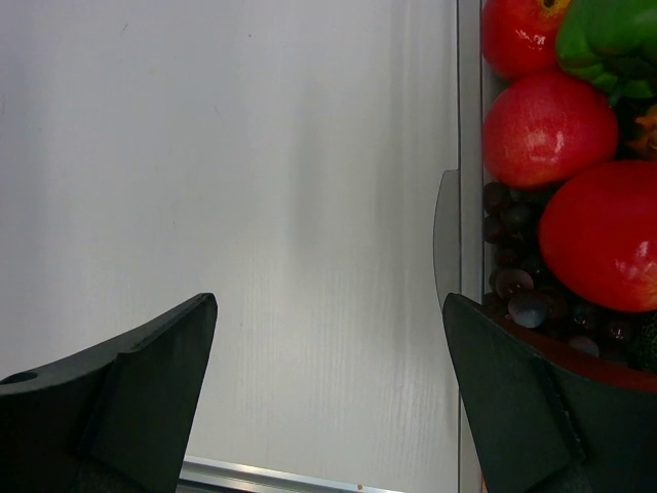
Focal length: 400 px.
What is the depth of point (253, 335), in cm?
35.3
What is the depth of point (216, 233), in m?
0.357
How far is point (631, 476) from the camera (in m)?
0.061
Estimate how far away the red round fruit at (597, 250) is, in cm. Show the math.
Actual span: about 7.6 cm
Opposite edges: (597, 165), (597, 303)
Span in pixels = 303 - 165 = 138 px
Distance from the camera = focal length * actual span / span in pixels = 400 * 7.6 / 138 = 22.0 cm
